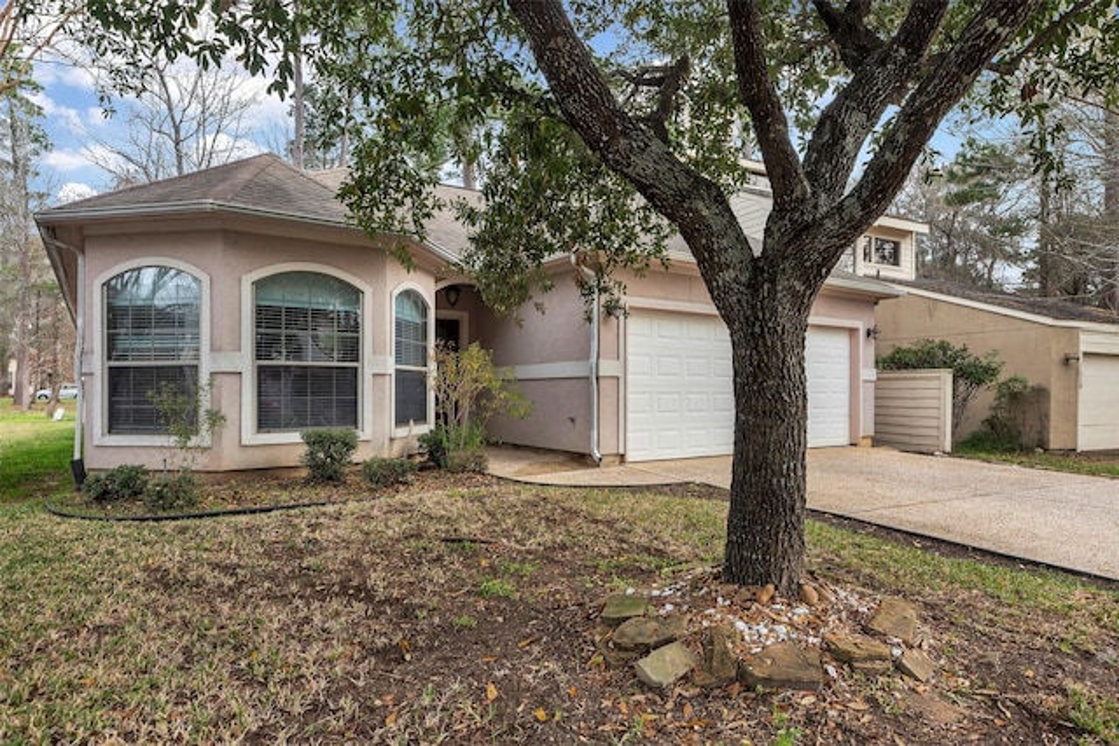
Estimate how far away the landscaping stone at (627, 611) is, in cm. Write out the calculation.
Opposite edges: (599, 616), (648, 598)
True size: about 25.1 cm
Apparent size = sqrt((648 - 599)^2 + (616 - 598)^2) = 52 px
Focal length: about 610 px
Depth = focal length * true size / apparent size = 610 * 25.1 / 52 = 294.4 cm
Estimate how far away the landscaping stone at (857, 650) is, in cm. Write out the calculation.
Opposite edges: (824, 646), (891, 653)
True size: about 27.7 cm
Apparent size = sqrt((891 - 824)^2 + (653 - 646)^2) = 67 px
Depth = focal length * true size / apparent size = 610 * 27.7 / 67 = 252.2 cm
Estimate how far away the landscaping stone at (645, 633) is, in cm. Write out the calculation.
Opposite edges: (612, 635), (685, 631)
True size: about 32.1 cm
Apparent size = sqrt((685 - 612)^2 + (635 - 631)^2) = 73 px
Depth = focal length * true size / apparent size = 610 * 32.1 / 73 = 268.2 cm
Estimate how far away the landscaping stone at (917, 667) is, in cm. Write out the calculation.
Opposite edges: (899, 654), (933, 674)
True size: about 16.4 cm
Apparent size = sqrt((933 - 899)^2 + (674 - 654)^2) = 39 px
Depth = focal length * true size / apparent size = 610 * 16.4 / 39 = 256.5 cm
